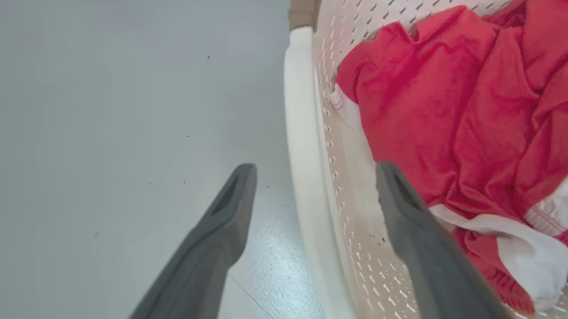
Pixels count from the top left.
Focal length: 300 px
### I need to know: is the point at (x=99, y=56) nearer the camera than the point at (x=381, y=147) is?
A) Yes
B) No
B

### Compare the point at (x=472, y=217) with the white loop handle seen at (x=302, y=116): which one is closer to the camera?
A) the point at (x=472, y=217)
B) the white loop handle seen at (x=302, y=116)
B

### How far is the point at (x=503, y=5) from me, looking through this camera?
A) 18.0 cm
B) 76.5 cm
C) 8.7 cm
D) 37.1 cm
A

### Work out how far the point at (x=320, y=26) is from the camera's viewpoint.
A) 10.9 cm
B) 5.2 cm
A

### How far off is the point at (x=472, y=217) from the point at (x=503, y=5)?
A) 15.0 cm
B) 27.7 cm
A

